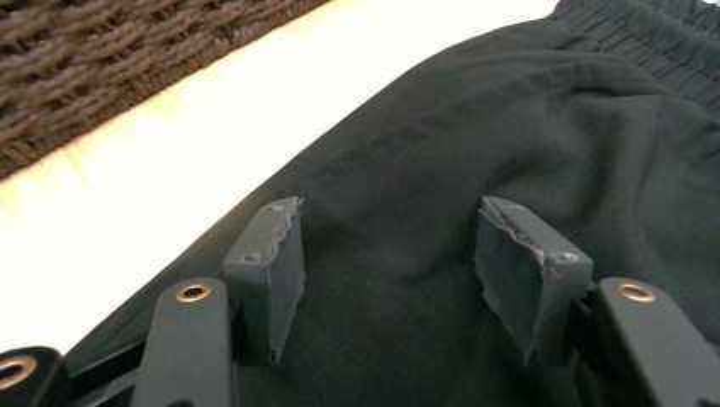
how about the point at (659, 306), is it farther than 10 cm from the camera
no
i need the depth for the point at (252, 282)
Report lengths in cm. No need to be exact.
approximately 7 cm
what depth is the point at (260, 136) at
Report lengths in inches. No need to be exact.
approximately 6 in
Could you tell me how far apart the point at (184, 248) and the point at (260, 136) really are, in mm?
approximately 60 mm
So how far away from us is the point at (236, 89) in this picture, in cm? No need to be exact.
approximately 18 cm
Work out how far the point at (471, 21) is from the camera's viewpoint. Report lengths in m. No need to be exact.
approximately 0.19 m
